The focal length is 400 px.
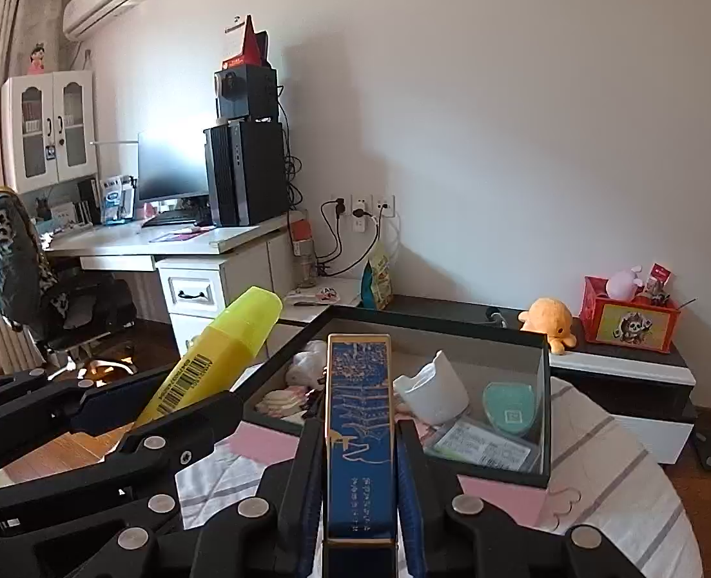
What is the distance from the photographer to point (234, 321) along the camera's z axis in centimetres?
16.2

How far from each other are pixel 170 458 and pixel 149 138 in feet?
6.303

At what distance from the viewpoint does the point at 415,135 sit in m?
1.364

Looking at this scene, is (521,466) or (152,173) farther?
(152,173)

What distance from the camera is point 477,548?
0.061m

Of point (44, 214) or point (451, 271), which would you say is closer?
point (451, 271)

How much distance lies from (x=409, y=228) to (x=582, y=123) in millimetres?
765

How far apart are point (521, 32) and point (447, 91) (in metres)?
0.368

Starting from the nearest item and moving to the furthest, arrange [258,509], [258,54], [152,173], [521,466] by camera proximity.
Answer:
[258,509] < [521,466] < [258,54] < [152,173]

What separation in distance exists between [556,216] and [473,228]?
311 mm

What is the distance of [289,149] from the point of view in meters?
1.555

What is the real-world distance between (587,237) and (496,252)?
35.1 cm

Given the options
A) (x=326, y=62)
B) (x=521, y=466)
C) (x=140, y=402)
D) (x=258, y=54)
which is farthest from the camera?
(x=326, y=62)

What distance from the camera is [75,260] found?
1.578 meters

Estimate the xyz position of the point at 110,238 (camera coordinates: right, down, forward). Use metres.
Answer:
(-1.115, -0.260, 1.566)

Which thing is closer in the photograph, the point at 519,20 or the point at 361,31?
the point at 519,20

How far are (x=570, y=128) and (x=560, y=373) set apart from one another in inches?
32.62

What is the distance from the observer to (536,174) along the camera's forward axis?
1248mm

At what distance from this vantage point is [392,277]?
157.2 cm

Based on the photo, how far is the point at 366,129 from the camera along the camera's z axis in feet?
4.662

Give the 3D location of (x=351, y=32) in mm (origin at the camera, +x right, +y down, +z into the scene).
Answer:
(-15, -998, 1310)

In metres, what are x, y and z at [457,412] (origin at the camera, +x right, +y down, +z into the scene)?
(0.089, 0.106, 0.326)

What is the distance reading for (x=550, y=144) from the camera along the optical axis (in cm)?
119.5
